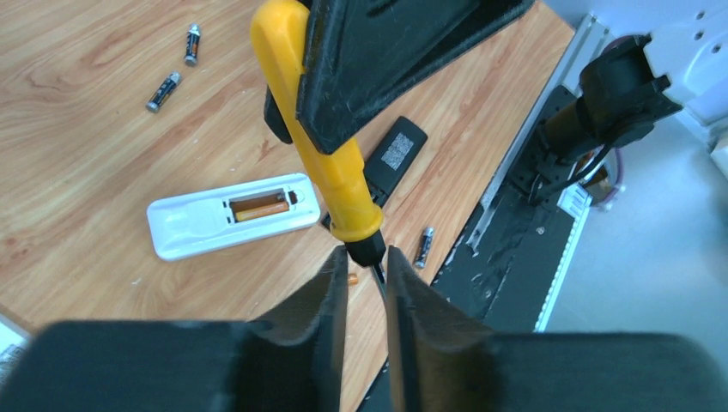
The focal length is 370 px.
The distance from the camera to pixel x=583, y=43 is 23.2 in.
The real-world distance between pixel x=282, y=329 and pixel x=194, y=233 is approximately 9.5 in.
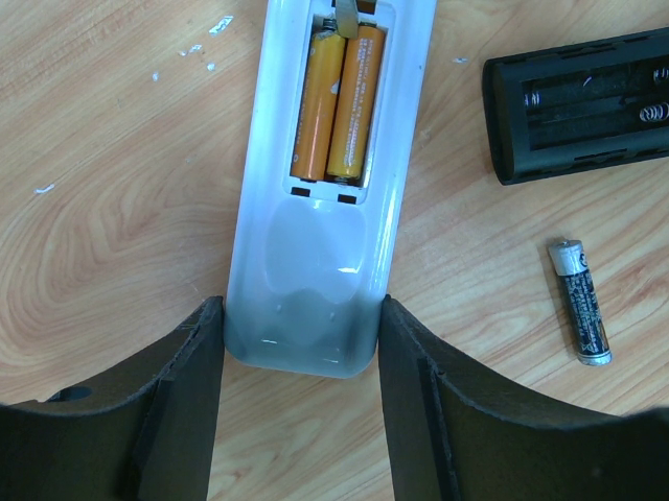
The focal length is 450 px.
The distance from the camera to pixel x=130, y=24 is 5.6 in.
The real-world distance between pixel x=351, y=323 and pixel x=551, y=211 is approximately 3.1 in.
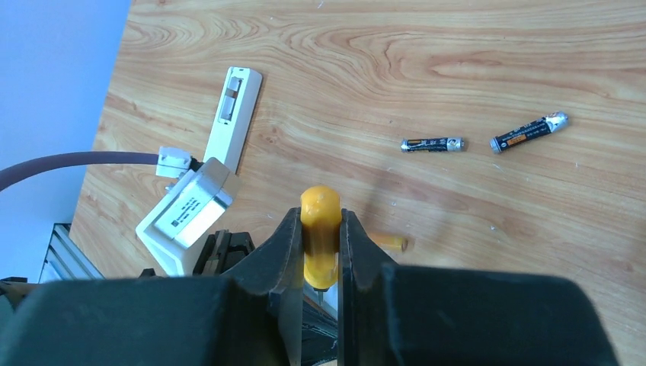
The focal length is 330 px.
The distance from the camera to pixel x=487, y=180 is 8.4 in.
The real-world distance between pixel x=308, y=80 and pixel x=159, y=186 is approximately 10.1 in.
